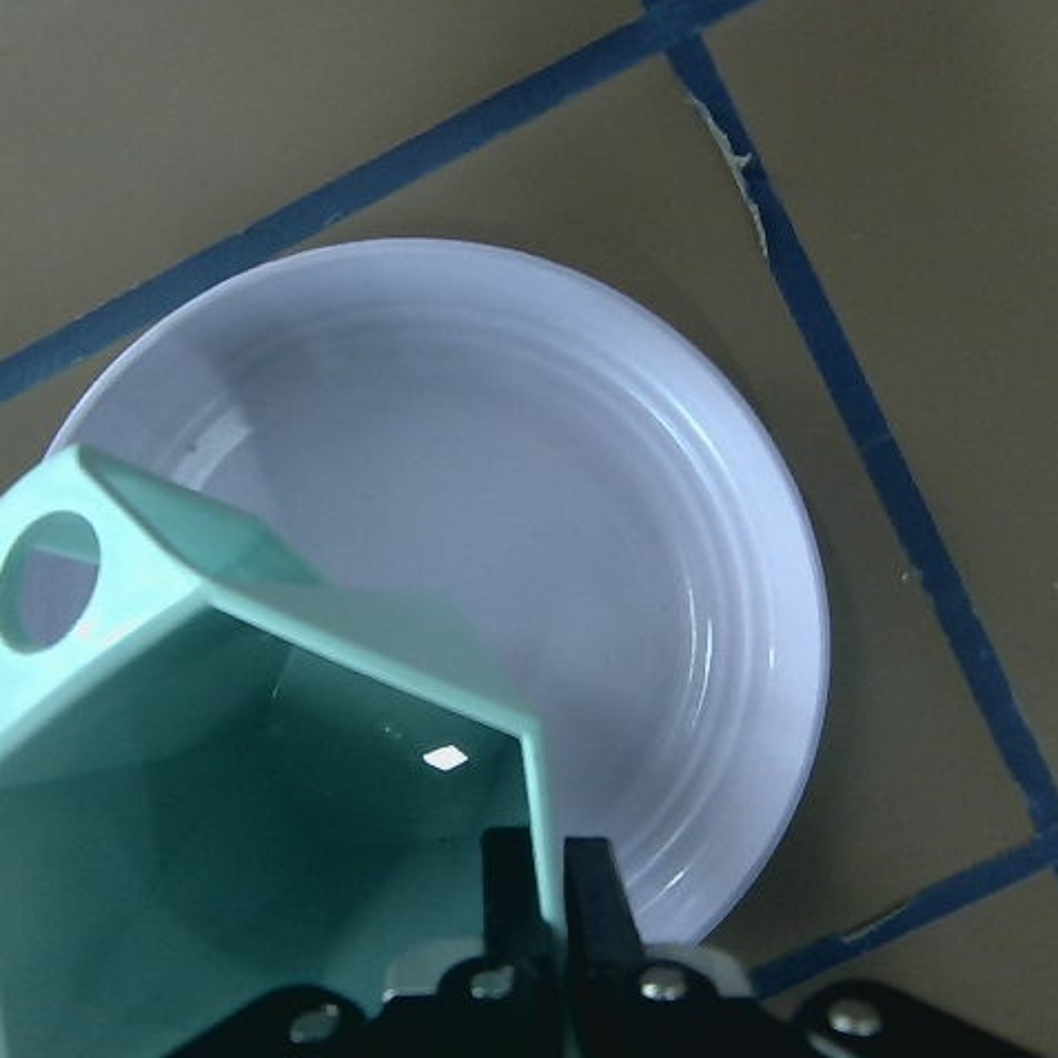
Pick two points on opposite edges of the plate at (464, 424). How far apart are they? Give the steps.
Physical span ≈ 17.9 cm
Edges: (229, 279), (810, 756)
Span in the image = √((810 - 229)² + (756 - 279)²) = 752 px
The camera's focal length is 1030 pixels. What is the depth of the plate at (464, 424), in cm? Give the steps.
Distance from the camera = focal length · physical span / span in the image = 1030 · 17.9 / 752 = 24.5 cm
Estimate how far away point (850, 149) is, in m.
0.256
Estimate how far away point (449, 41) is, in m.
0.255
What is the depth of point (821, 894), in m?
0.281
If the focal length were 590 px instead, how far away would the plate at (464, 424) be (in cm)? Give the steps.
Distance from the camera = focal length · physical span / span in the image = 590 · 17.9 / 752 = 14.0 cm
